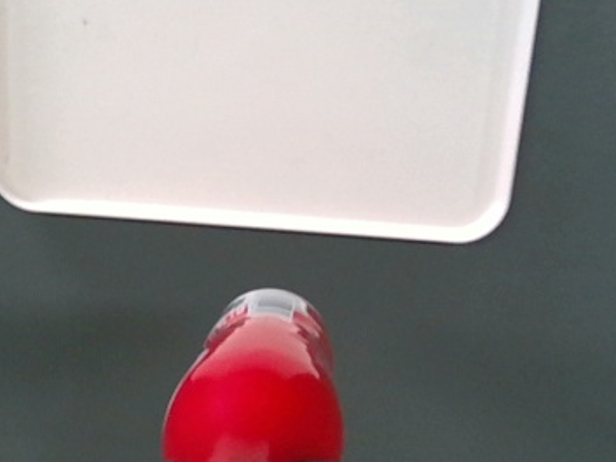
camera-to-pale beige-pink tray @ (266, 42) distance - 48.0cm
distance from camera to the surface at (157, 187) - 49.8cm
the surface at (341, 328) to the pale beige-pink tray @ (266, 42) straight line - 22.0cm
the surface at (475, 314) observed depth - 52.3cm
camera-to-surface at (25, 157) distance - 49.2cm
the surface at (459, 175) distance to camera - 50.1cm
